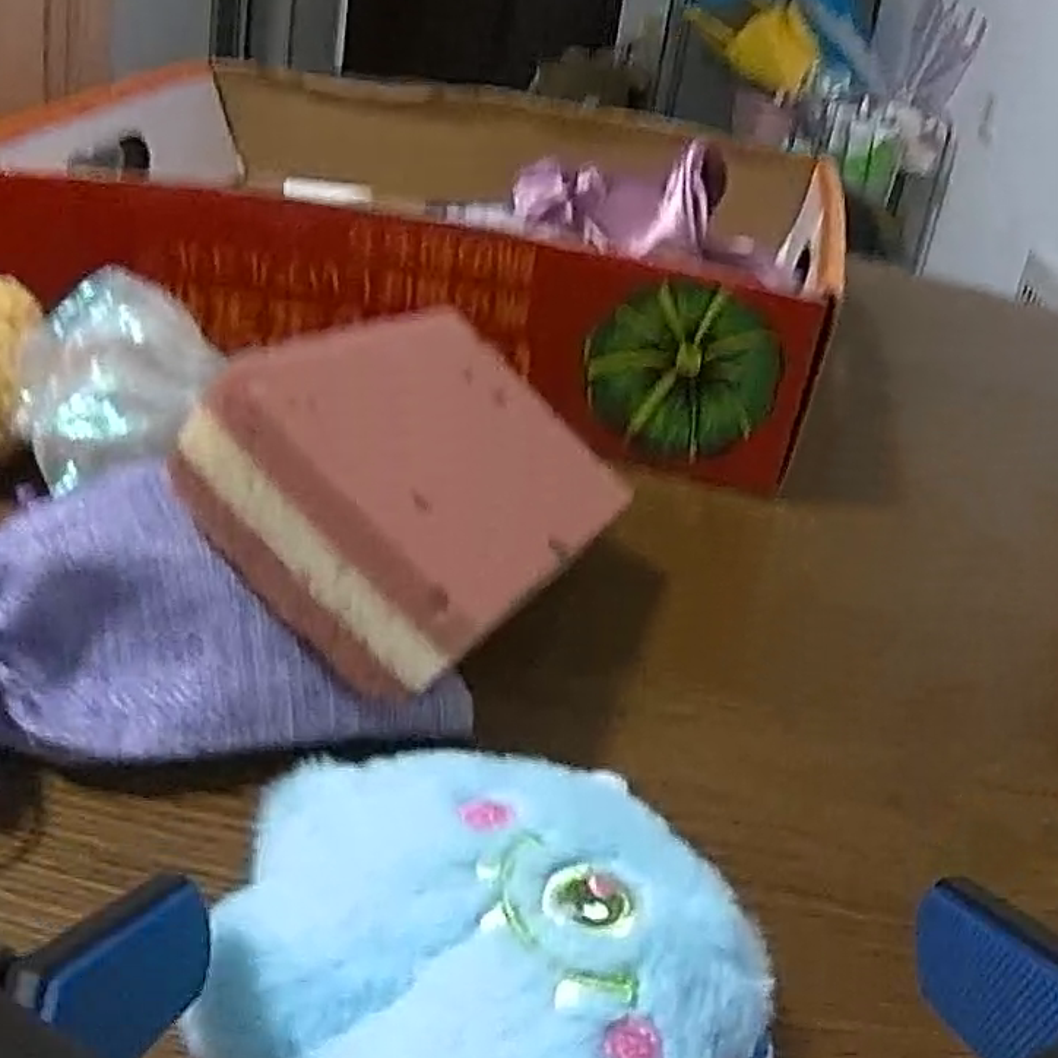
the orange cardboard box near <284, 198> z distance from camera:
12.1 inches
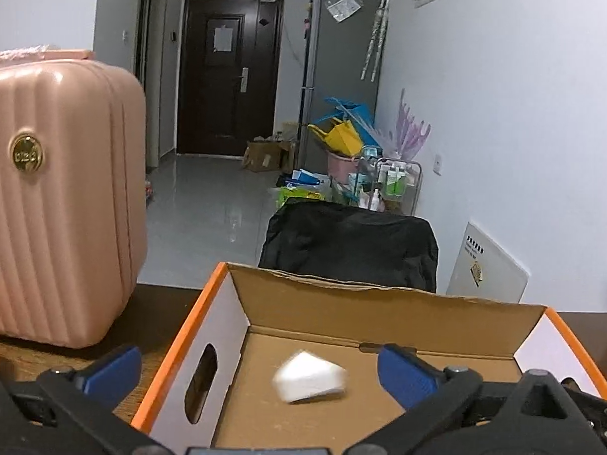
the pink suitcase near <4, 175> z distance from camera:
8.3 inches
